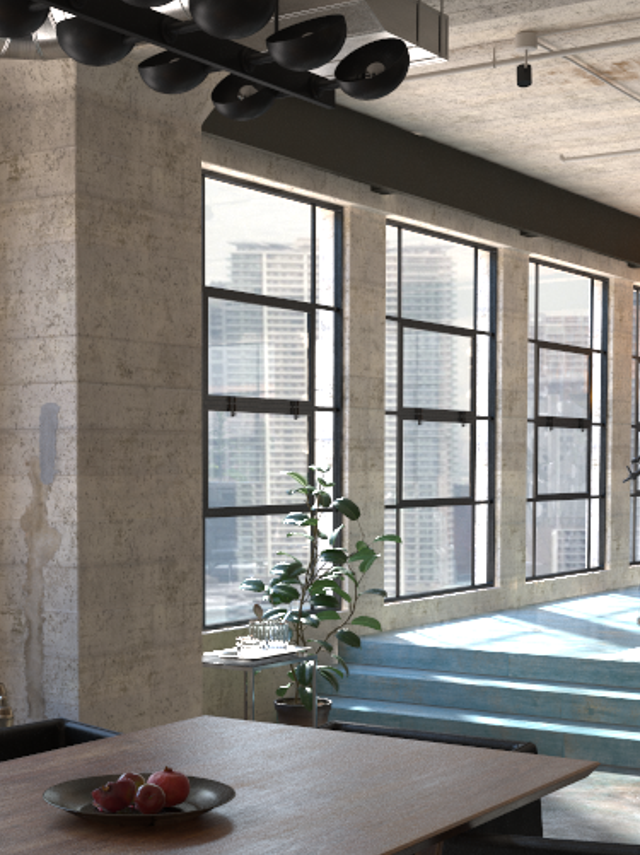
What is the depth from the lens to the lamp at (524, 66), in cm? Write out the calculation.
Edge pixels: (526, 29), (526, 88)
True size across the view ≈ 29.0 cm
Size in the image = 88 - 29 = 59 px
Focal length ≈ 1510 px
Distance from the camera = focal length × true size / size in the image = 1510 × 29.0 / 59 = 742.2 cm
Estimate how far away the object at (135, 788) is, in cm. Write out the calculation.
Edge pixels: (93, 800), (189, 784)
True size across the view ≈ 22.3 cm
Size in the image = √((189 - 93)² + (800 - 784)²) = 97 px
Distance from the camera = focal length × true size / size in the image = 1510 × 22.3 / 97 = 347.1 cm
